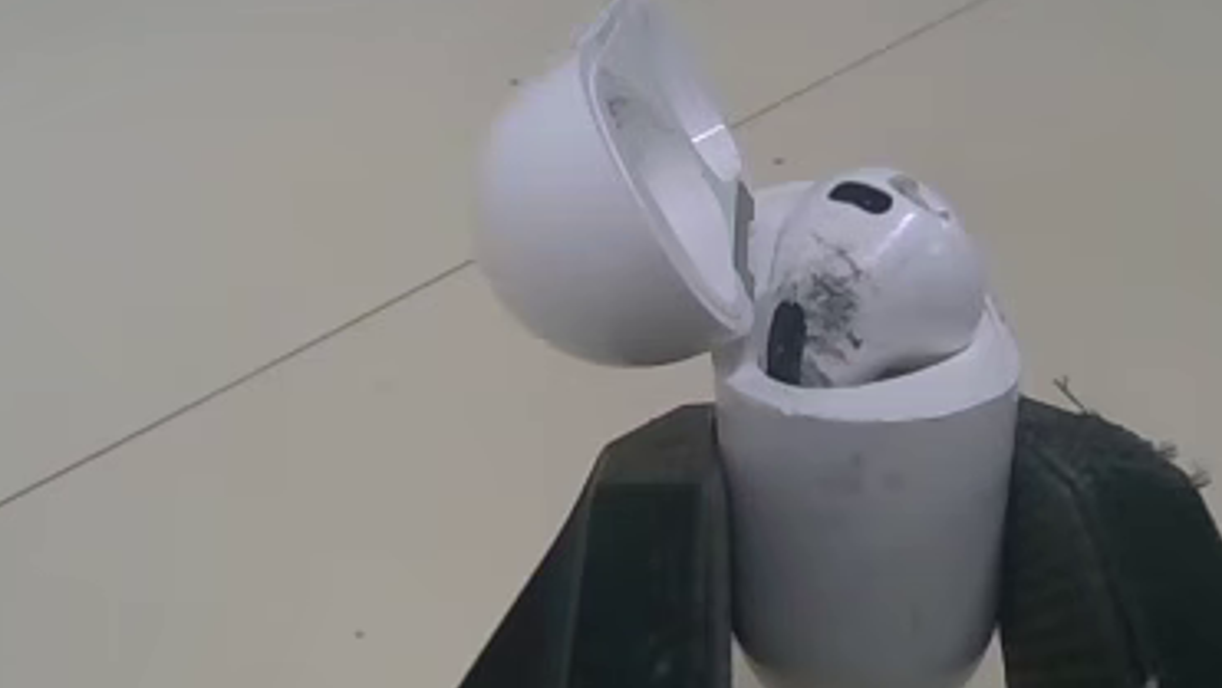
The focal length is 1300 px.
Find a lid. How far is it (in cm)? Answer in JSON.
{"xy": [611, 199], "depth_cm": 7.3}
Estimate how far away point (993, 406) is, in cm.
7.8
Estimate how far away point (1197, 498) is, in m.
0.075
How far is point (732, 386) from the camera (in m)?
0.079
